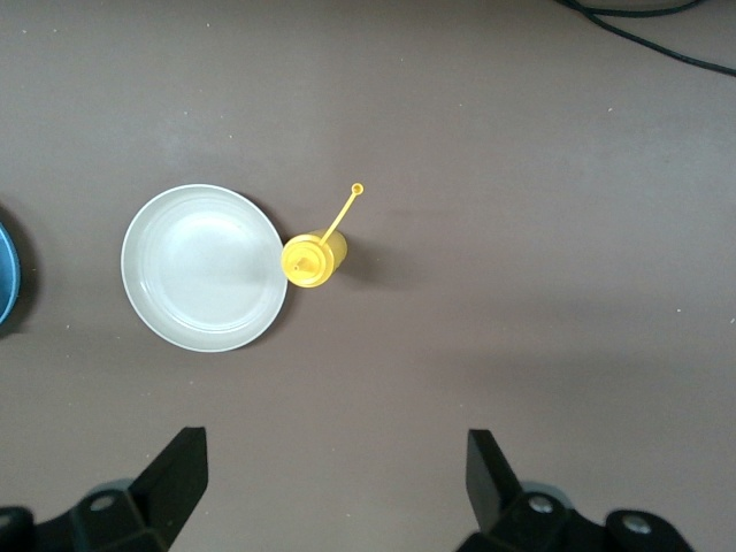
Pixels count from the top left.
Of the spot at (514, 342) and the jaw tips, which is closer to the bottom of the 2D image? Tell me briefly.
The jaw tips are closer to the bottom edge than the spot at (514, 342).

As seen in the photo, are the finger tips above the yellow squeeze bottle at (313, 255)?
No.

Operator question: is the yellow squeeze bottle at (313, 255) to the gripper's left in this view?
Yes.

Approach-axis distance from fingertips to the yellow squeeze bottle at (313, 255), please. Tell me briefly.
Around 22.7 centimetres forward.

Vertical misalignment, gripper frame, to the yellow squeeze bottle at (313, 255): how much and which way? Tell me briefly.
5.3 centimetres up relative to the gripper axis.

